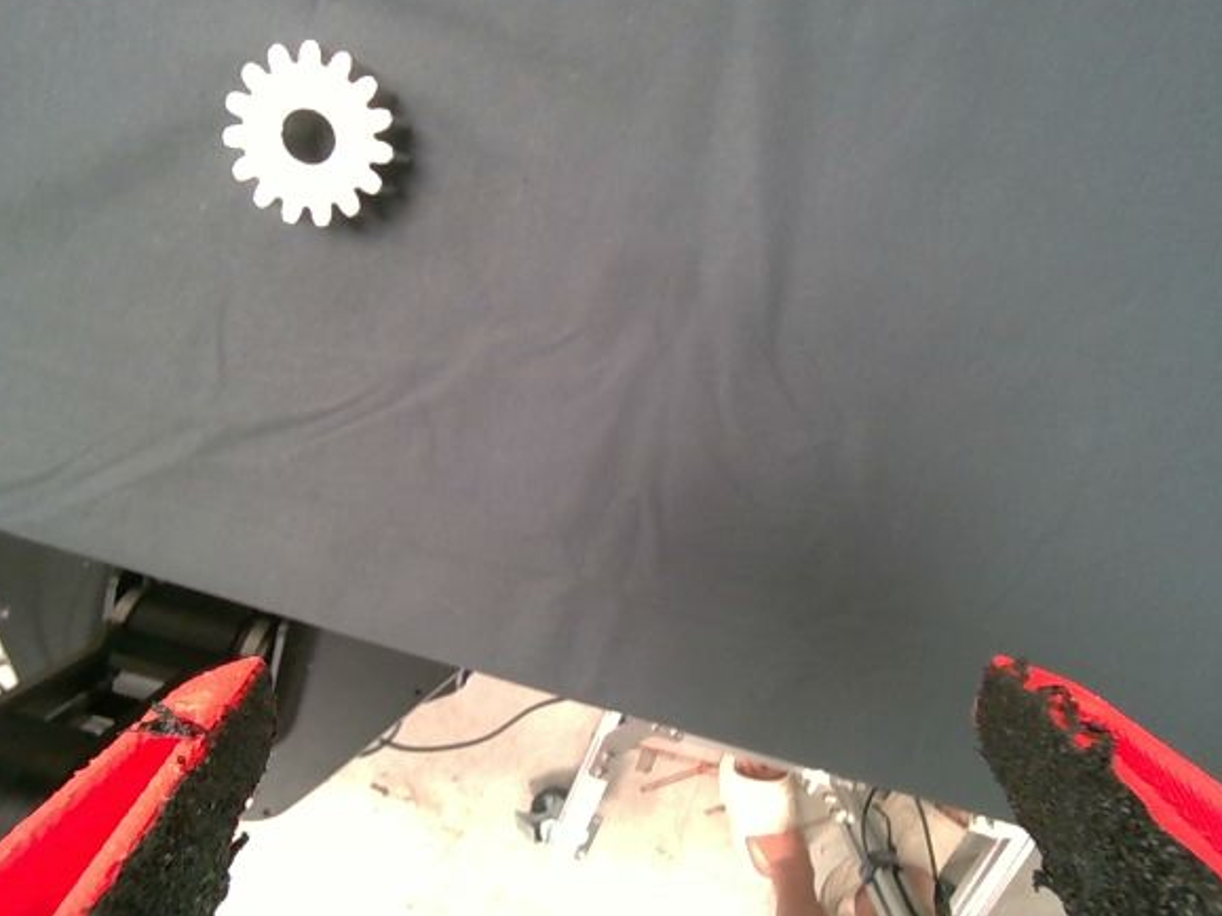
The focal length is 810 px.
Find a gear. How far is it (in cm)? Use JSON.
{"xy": [309, 129], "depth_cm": 25.6}
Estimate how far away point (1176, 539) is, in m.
0.33
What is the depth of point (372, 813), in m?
1.45
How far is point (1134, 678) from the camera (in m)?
0.34
